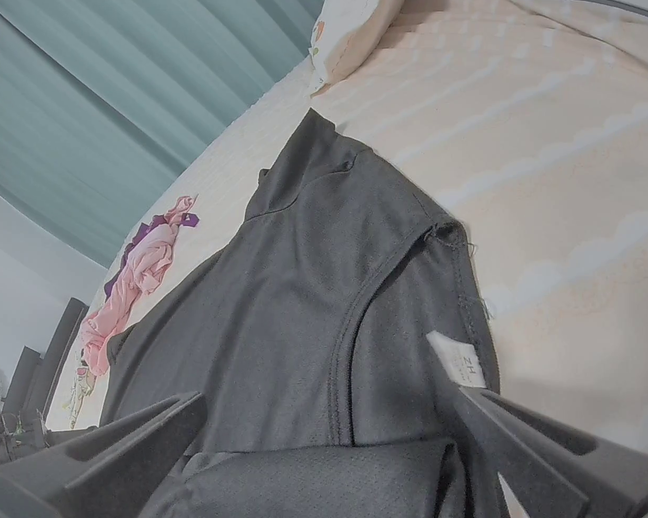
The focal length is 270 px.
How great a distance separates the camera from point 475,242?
14.1 cm

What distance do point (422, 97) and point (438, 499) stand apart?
332 mm

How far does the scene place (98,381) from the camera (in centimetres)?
47.5

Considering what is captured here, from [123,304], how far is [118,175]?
1.634m

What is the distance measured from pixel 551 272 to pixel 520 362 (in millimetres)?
45

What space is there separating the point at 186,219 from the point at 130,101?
1.387m

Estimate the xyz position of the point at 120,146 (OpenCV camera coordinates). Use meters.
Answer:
(-1.329, -0.732, 1.449)

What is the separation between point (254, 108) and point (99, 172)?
4.858 ft

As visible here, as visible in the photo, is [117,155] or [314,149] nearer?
[314,149]

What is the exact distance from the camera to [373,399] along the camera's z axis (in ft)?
0.412

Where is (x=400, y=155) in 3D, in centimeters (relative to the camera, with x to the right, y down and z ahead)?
(6.7, -9.0, 22.6)

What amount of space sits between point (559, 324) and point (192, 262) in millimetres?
454

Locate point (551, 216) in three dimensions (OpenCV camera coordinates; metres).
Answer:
(0.122, -0.023, 0.119)

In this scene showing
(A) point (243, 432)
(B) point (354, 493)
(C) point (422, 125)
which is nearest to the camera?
(B) point (354, 493)

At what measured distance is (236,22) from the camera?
1.052 meters

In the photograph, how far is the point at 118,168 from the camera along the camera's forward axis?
5.141 feet

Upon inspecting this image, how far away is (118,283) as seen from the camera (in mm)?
536

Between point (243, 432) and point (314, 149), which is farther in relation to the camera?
point (314, 149)

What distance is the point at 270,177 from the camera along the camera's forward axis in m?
0.314

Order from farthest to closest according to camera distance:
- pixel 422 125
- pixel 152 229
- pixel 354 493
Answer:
pixel 152 229
pixel 422 125
pixel 354 493

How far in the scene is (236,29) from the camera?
1.079 metres

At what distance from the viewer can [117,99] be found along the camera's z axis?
48.98 inches

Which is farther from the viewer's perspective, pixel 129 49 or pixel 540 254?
pixel 129 49
